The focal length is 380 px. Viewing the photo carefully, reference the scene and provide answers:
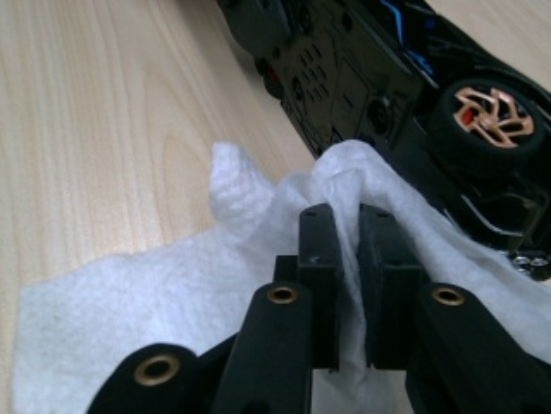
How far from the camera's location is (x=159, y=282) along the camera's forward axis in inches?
3.87

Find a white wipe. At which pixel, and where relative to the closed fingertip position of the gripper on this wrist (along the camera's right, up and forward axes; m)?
(155, 292), offset (-0.048, -0.015, -0.015)

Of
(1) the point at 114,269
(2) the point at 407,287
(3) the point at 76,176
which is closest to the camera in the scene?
(2) the point at 407,287

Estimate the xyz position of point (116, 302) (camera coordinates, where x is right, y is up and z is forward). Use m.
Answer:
(-0.039, -0.023, 0.095)

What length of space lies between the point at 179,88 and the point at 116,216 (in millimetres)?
65

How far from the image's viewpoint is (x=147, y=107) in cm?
15.8

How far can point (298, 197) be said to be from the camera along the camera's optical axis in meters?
0.101

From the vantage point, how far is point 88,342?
3.55 inches

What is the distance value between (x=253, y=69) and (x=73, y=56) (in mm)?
80

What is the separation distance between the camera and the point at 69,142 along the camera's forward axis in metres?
0.148

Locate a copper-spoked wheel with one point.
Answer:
(493,118)

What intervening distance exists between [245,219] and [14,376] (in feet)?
0.242

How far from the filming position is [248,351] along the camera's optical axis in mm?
55

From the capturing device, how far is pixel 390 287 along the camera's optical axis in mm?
70

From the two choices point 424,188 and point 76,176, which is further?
point 76,176

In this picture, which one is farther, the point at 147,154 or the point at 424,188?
the point at 147,154

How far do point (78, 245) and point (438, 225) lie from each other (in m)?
0.110

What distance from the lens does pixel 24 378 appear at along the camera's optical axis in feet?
0.344

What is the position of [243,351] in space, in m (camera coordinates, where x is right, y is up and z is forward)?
(-0.005, -0.021, 0.055)
